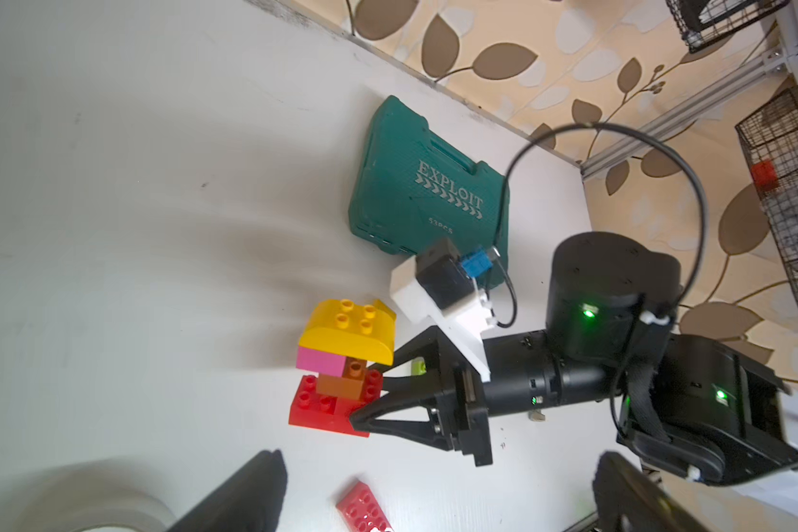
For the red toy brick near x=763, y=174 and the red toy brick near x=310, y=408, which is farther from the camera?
The red toy brick near x=763, y=174

